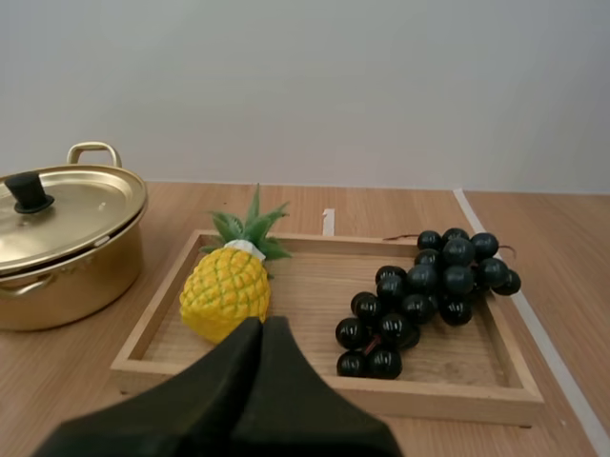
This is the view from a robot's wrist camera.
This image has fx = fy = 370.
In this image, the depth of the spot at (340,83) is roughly 416 mm.
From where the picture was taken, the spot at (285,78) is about 418 mm away.
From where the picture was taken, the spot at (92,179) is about 351 mm away.
